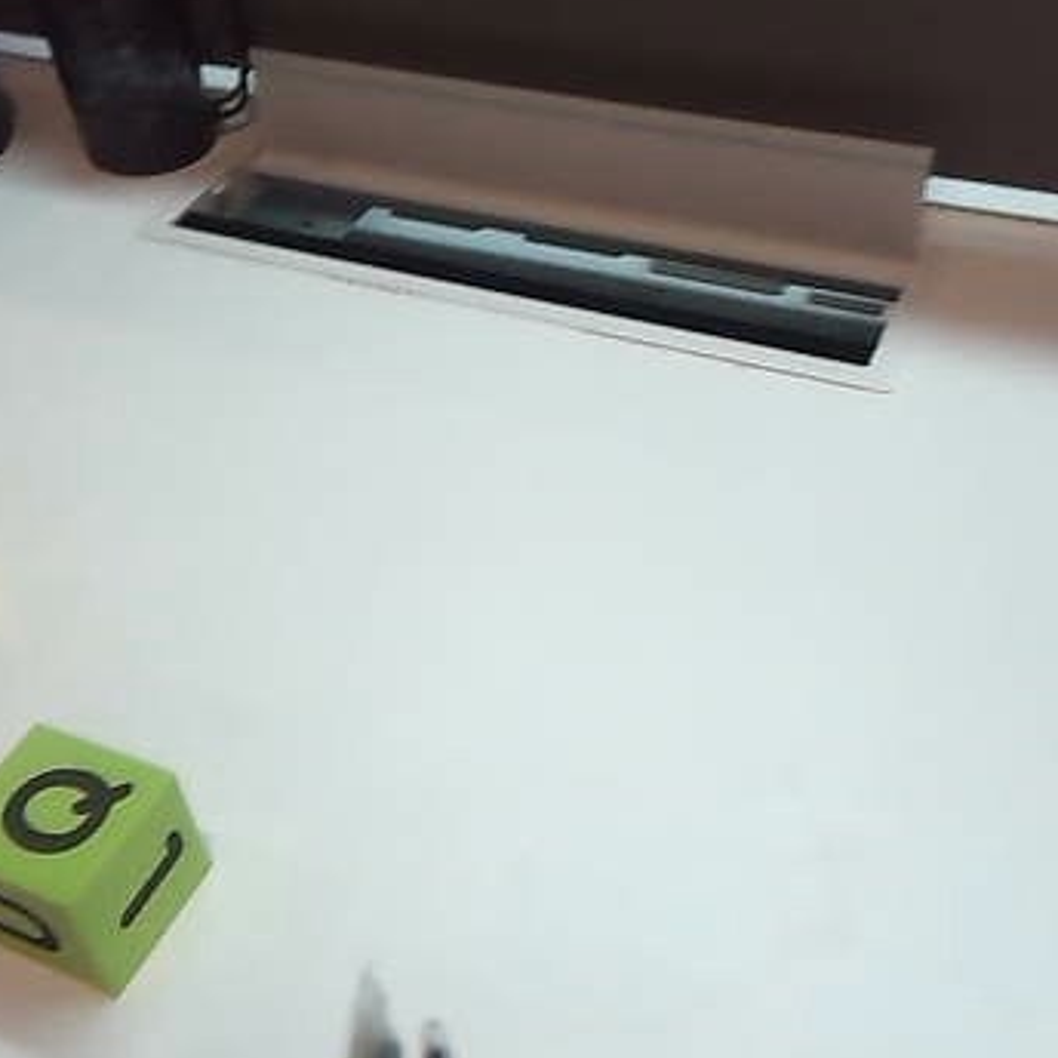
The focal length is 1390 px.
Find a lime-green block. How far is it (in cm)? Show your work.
Position in the image: (72, 856)
Opposite edges: (5, 946), (139, 762)
Size in pixels = sqrt((139 - 5)^2 + (946 - 762)^2) = 228 px
True size: about 6.9 cm
Distance = focal length * true size / size in pixels = 1390 * 6.9 / 228 = 42.1 cm
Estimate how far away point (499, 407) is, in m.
0.61
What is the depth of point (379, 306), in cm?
67.5
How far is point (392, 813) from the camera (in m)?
0.46
